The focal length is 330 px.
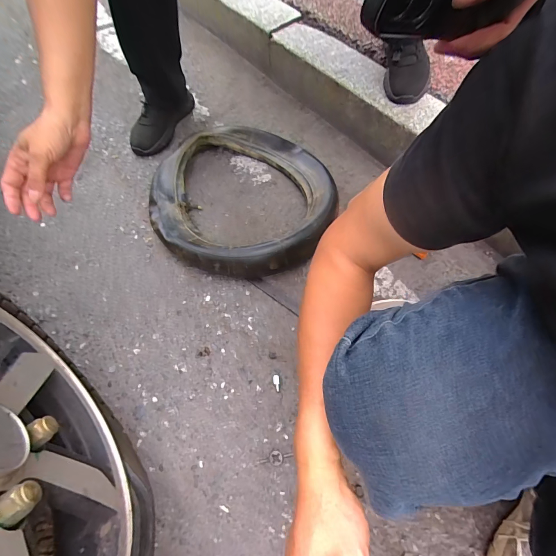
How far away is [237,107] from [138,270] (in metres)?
0.580

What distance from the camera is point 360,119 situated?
78.4 cm

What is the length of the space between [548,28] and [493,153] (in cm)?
6.1

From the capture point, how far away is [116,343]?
59.4 cm

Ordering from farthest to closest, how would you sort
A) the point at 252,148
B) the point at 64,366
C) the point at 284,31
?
the point at 284,31 > the point at 252,148 > the point at 64,366

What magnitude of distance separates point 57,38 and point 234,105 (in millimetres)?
650

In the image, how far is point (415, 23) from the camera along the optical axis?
188 millimetres

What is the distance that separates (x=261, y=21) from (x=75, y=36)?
0.714 m

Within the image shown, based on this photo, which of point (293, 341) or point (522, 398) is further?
point (293, 341)

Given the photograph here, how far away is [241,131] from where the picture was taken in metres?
0.819

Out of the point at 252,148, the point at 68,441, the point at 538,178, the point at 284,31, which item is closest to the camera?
the point at 538,178

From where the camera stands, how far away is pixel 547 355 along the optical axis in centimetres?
22.4

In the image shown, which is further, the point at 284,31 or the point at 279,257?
the point at 284,31

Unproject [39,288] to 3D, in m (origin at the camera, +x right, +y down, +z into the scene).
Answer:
(-0.473, 0.022, 0.652)

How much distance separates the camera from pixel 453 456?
190 mm

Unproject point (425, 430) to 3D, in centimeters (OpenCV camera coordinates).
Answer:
(8.6, 8.9, 19.3)

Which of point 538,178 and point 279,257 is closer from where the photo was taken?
point 538,178

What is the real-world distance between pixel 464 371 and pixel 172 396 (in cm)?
47.0

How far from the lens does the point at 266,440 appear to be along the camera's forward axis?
1.685 feet

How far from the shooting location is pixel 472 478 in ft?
0.630

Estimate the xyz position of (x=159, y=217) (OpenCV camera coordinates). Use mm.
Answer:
(-242, -124, 672)

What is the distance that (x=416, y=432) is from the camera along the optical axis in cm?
19.4

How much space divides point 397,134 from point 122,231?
2.091ft
